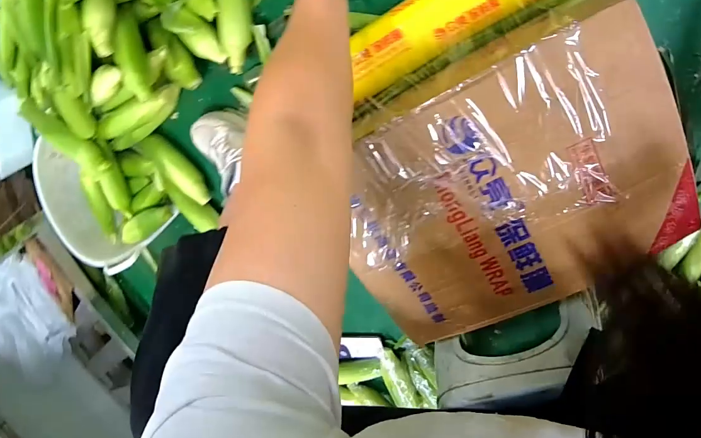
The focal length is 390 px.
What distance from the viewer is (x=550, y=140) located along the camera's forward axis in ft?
1.127

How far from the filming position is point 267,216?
237 millimetres

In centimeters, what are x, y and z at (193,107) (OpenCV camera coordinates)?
(-31.5, -20.7, 69.4)

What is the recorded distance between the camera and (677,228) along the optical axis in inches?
13.38

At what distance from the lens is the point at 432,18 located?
1.396ft

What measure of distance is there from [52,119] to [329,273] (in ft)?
2.563

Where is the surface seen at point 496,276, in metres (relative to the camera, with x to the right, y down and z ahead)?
(0.175, 0.073, 0.445)

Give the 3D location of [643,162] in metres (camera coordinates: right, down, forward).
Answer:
(0.307, -0.049, 0.318)

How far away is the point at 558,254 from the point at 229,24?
1.880ft

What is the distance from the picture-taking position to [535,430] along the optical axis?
0.664 ft

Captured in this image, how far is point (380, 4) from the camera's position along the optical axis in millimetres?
509

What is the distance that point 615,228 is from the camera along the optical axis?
370 mm

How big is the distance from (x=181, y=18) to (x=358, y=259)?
49.4 centimetres

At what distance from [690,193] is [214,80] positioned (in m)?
0.764

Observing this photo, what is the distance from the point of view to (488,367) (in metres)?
0.472

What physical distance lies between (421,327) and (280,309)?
1.179ft

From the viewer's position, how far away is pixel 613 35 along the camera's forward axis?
10.37 inches
